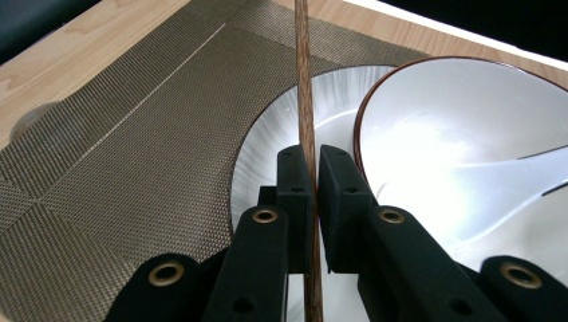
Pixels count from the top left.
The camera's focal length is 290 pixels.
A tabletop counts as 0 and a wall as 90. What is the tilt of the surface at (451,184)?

29°

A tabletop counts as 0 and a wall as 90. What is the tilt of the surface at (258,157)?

54°

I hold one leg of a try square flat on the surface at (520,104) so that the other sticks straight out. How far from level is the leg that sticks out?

27°

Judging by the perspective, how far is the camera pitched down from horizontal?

60°

